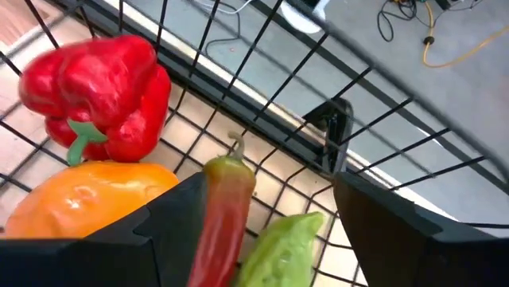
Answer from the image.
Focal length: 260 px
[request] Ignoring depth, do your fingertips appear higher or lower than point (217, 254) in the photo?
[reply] Higher
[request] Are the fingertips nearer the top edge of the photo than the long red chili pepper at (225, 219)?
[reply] Yes
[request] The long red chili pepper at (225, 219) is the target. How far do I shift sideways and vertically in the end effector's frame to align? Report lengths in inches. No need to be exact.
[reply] Left: 1 inch, down: 2 inches
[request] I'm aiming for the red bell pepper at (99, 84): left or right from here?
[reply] Left
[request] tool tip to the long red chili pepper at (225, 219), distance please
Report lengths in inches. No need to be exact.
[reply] 3 inches
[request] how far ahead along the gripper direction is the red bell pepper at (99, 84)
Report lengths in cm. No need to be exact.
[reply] 4 centimeters
